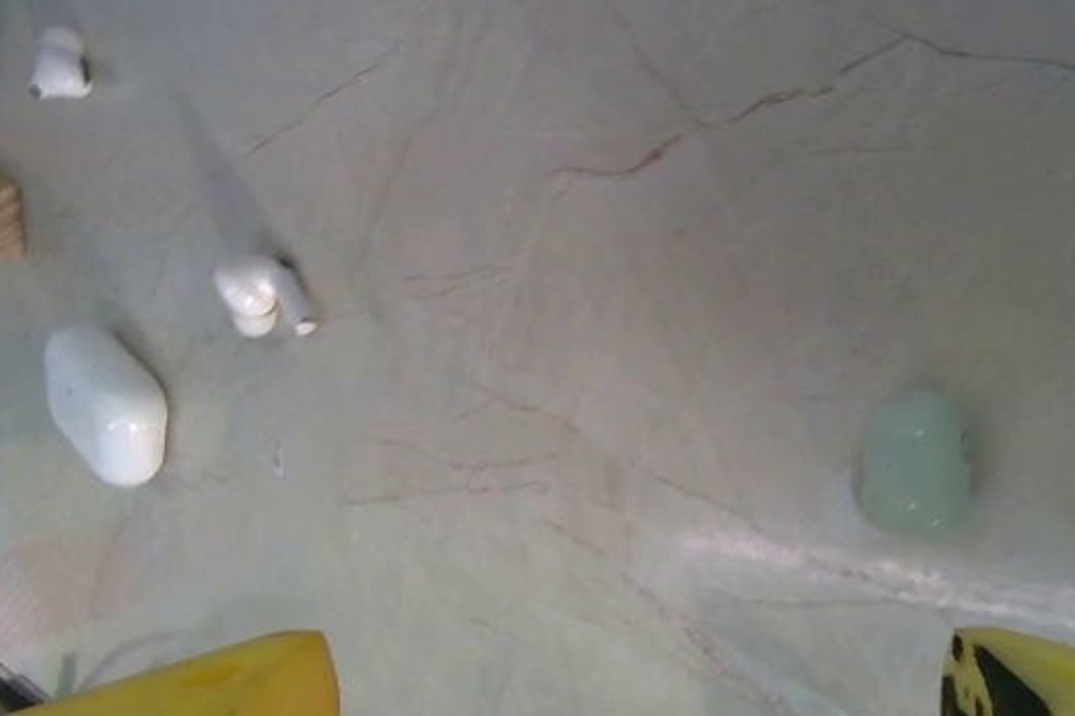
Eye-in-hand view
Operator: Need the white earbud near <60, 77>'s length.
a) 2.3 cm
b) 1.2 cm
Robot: a
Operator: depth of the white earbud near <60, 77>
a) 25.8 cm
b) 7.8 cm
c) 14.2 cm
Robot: a
